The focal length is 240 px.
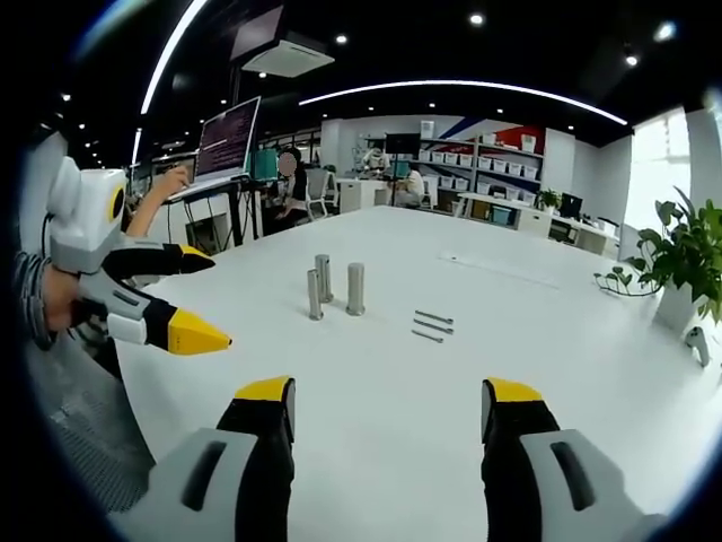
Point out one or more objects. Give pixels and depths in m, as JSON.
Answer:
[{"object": "monitor", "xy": [229, 137], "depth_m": 0.534}]

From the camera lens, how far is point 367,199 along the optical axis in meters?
3.530

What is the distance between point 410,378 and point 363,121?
6.438m

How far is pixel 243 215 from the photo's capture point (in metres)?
1.784

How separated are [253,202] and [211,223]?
25.28 inches

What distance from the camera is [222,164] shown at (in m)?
0.557

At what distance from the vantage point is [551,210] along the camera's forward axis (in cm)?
242.5

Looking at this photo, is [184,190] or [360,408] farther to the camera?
[184,190]

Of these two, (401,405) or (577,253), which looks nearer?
(401,405)

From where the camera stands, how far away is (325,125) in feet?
17.534

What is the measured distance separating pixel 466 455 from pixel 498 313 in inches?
9.11

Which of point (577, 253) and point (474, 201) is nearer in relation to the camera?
point (577, 253)

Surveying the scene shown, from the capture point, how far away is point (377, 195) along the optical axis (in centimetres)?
378.4

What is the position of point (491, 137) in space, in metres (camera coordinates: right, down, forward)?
(2.487, -2.976, 4.045)

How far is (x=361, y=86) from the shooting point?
3493mm

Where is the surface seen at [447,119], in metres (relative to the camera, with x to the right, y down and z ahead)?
(1.700, -3.705, 4.568)

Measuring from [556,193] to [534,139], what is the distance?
225.5cm

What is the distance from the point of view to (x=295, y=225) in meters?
2.270
